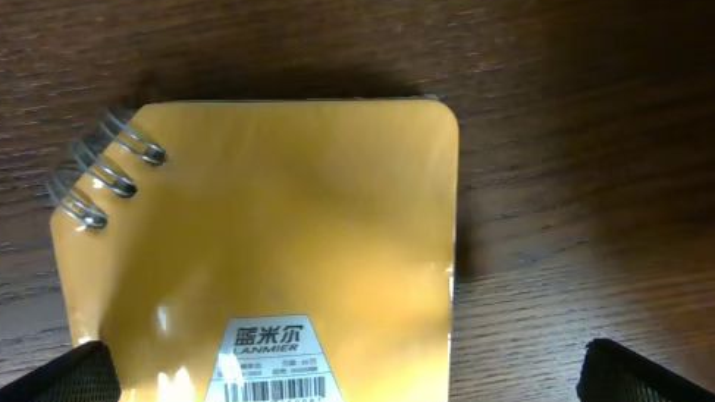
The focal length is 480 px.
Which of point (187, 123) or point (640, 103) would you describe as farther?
point (640, 103)

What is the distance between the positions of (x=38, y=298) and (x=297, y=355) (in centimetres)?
6.2

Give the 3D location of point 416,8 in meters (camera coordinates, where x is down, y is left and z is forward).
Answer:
(-0.042, -0.013, 0.103)

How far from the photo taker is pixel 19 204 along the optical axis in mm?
104

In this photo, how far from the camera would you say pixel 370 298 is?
0.100 m

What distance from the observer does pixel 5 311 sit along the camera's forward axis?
0.108 metres

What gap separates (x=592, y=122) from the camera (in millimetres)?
112

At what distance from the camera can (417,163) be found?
9.6cm

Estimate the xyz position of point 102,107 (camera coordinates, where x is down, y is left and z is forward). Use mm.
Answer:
(-20, 55, 101)

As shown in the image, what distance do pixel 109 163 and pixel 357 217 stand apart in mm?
48

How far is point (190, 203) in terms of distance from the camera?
0.092 m

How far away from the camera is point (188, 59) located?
10.0cm

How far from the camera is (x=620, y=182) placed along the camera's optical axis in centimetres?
11.6

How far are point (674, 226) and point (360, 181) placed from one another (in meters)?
0.084

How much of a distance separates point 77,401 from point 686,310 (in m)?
0.143

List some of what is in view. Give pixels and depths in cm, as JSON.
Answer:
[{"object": "yellow spiral notepad", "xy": [265, 269], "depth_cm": 9.6}]
